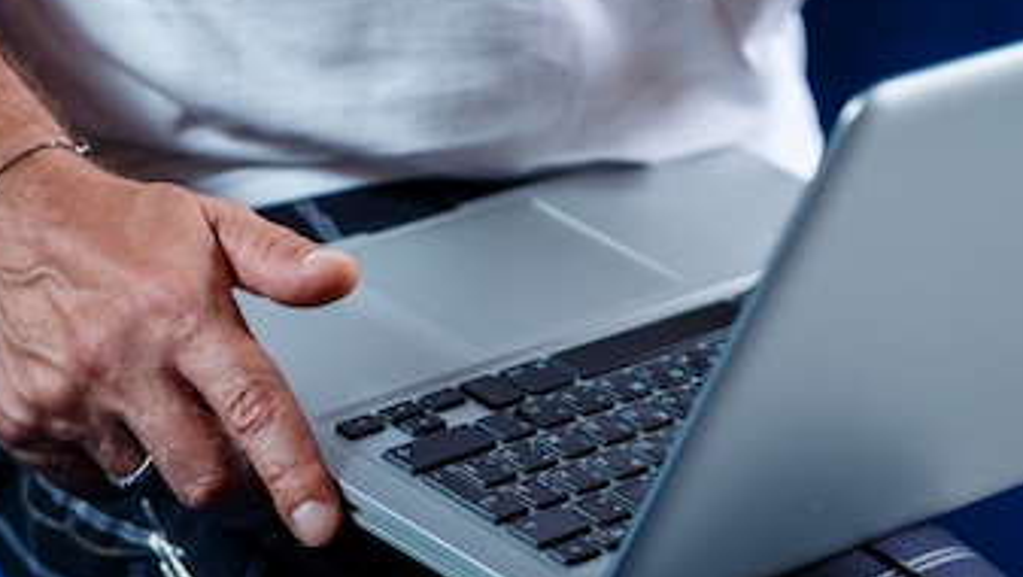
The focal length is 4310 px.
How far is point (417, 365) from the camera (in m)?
1.401
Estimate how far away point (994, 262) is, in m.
1.249
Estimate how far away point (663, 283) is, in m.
1.493
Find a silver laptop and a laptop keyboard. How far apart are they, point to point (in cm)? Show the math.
Silver laptop: pixel (821, 314), depth ≈ 120.6 cm
Laptop keyboard: pixel (560, 432), depth ≈ 136.3 cm
Gap in the image plane ≈ 9.0 cm
Depth gap = 136.3 − 120.6 = 15.7 cm
Straight-line distance = √(gap in the image plane² + depth gap²) = √(9.0² + 15.7²) = 18.1 cm
